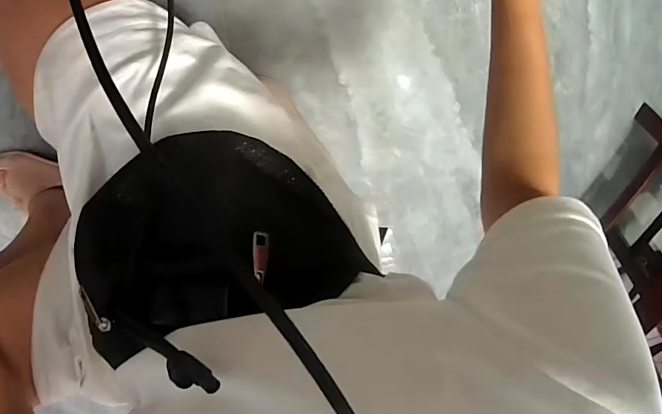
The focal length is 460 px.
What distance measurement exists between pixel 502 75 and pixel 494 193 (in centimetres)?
10.0

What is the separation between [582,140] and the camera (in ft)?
2.947

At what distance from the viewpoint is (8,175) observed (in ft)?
1.901

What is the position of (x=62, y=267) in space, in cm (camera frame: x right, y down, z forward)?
(-25.8, 6.7, 38.8)

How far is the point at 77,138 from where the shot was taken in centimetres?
33.3

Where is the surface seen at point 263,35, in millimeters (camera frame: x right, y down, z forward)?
(-86, -227, 570)

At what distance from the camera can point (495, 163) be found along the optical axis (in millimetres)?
372

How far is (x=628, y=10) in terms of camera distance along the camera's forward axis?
0.688 meters

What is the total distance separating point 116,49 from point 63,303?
245 millimetres

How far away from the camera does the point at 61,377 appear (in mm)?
364

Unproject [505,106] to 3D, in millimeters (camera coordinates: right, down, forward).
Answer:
(149, -79, 357)

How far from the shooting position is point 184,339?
0.258 meters

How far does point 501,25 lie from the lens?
34.4 centimetres

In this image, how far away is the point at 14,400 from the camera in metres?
0.309
